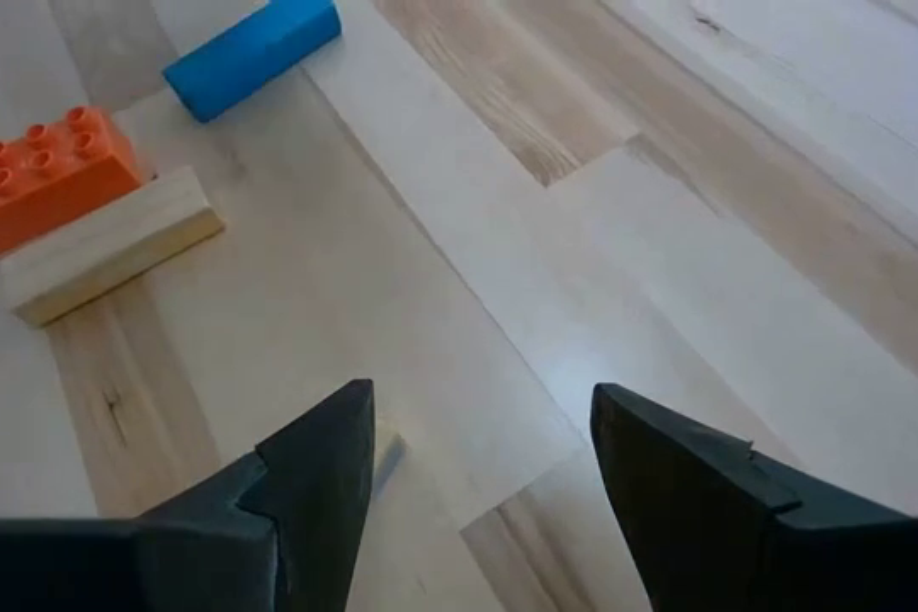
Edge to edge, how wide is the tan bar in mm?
27 millimetres
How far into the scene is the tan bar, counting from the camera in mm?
190 millimetres
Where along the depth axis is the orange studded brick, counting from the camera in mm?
200 millimetres
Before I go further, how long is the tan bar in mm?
76 millimetres
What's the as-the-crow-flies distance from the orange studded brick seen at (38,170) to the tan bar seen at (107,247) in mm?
44 millimetres
